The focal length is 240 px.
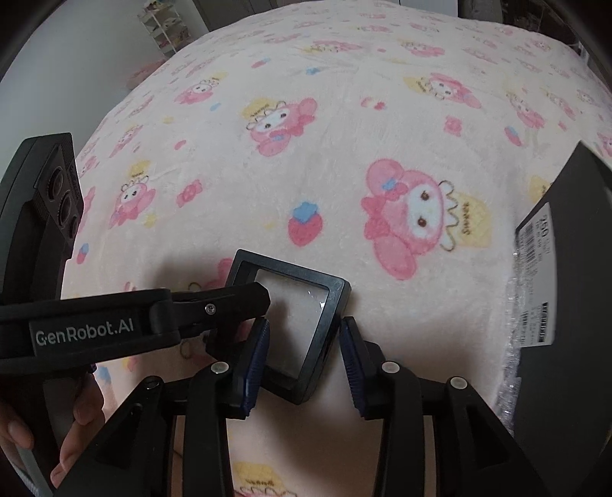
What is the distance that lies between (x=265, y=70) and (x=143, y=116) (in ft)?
0.895

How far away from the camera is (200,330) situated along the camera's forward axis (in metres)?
0.094

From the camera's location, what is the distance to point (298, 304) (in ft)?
0.459

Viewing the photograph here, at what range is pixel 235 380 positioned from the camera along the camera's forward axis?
72 millimetres

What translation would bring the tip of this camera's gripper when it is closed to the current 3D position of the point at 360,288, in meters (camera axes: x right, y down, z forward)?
(0.032, -0.021, 0.004)

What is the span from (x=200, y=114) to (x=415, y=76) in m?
0.282

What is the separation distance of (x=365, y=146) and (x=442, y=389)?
171mm

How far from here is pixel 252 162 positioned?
19.2 centimetres

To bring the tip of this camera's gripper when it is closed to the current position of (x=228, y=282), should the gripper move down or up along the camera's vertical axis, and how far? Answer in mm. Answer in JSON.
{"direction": "up", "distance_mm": 24}

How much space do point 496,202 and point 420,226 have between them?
7.5 cm

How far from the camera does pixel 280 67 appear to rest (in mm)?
248

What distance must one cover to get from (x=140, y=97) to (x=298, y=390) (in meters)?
0.747

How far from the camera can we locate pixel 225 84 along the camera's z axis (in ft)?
0.881

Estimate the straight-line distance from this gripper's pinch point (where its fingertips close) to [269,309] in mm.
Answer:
26

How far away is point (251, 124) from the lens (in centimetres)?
21.4

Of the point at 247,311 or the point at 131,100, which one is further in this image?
the point at 131,100

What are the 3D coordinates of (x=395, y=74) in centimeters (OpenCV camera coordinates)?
(11.2, -22.6, 20.1)

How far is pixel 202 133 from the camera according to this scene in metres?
0.230

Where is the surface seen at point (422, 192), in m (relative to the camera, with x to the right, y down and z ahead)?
(0.083, -0.048, 0.143)

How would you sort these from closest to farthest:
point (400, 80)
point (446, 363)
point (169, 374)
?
point (446, 363) < point (169, 374) < point (400, 80)

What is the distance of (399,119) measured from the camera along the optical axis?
0.171 metres

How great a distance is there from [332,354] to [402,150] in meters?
0.156

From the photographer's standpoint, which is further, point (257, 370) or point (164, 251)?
point (164, 251)

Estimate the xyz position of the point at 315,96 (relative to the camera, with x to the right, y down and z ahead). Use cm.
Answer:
(1.4, -17.6, 20.7)

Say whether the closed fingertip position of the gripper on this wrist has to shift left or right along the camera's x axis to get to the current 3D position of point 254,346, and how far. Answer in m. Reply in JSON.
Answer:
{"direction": "left", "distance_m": 0.021}

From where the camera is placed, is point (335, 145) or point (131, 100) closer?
point (335, 145)

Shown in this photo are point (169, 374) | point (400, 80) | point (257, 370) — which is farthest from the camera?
point (400, 80)
